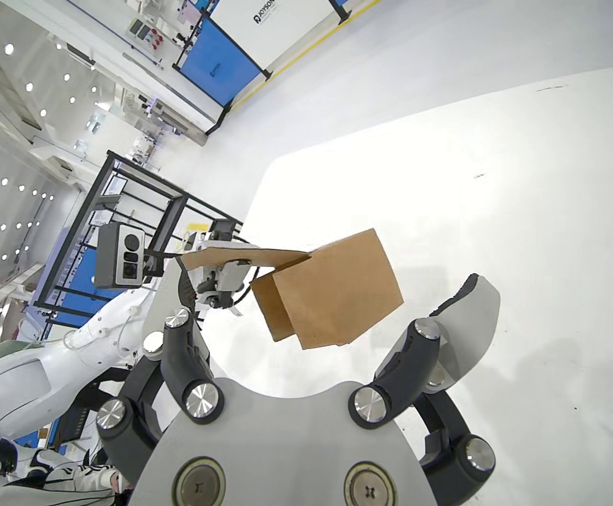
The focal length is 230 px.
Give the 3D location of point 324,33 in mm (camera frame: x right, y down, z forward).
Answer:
(462, -2544, 2443)

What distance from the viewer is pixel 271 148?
91.24 inches

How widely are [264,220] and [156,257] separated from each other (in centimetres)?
38.8

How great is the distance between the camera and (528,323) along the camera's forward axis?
8.02 inches

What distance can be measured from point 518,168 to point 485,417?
280mm

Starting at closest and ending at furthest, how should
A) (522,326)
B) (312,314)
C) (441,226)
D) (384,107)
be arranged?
1. (312,314)
2. (522,326)
3. (441,226)
4. (384,107)

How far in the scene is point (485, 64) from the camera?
0.937 meters

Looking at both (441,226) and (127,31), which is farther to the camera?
(127,31)

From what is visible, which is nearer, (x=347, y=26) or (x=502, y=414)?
(x=502, y=414)

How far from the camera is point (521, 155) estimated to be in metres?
0.250

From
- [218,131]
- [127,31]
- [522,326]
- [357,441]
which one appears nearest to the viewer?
[357,441]

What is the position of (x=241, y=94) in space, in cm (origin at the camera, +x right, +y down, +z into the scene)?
(-76.2, -274.9, 384.3)

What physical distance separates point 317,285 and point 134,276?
192 millimetres

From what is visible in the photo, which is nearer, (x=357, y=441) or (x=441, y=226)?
(x=357, y=441)

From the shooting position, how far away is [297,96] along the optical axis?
92.77 inches

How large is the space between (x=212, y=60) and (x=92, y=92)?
2.769m

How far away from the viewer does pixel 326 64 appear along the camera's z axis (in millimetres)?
2141

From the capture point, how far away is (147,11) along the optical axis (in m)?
2.899

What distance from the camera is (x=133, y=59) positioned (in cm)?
282.6

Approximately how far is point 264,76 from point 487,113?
13.111 ft

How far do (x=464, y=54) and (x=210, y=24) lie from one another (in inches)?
118.13

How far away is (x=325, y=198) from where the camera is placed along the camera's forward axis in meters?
0.494

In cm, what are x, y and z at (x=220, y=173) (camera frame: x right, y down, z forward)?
(-92.9, -112.3, 323.9)
